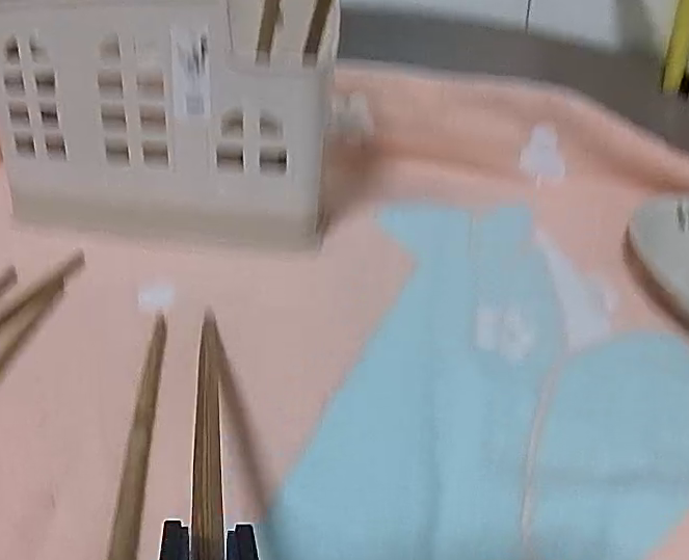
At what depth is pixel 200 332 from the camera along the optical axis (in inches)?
11.13

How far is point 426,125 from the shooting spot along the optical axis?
45.0 cm

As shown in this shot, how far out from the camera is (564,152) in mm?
455

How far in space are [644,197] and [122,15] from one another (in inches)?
14.74

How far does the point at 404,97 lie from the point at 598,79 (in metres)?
0.149

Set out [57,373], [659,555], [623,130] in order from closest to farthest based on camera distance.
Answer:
[659,555] < [57,373] < [623,130]

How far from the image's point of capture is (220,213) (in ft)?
1.113

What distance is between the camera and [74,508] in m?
0.193

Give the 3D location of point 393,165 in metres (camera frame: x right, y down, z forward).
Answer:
(0.037, -0.083, 0.463)

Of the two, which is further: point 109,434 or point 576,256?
point 576,256

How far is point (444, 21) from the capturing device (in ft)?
1.388

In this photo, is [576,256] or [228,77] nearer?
[228,77]

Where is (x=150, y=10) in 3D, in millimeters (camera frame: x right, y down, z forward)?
(-85, -132, 278)

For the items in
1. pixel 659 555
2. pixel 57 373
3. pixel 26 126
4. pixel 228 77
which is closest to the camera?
pixel 659 555

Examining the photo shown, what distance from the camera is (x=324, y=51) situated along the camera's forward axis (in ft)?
0.977

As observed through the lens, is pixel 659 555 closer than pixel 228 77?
Yes

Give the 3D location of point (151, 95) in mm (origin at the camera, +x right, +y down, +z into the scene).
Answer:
(-93, -96, 303)

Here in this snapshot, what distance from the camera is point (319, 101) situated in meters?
0.311

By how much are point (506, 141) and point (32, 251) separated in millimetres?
330

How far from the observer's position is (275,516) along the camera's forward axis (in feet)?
0.670

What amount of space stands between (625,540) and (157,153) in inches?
11.11

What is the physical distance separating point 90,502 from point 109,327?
101mm

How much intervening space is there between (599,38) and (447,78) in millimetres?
133
